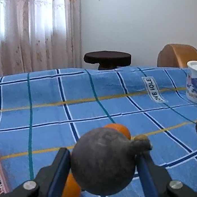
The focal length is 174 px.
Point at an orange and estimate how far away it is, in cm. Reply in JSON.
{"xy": [69, 190], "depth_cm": 16.3}
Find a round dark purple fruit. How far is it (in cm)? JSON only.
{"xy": [103, 165], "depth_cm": 10.0}
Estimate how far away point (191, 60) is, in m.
1.25
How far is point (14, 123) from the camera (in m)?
0.32
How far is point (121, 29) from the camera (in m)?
2.34
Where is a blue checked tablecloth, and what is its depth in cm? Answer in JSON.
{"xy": [39, 112], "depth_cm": 35.6}
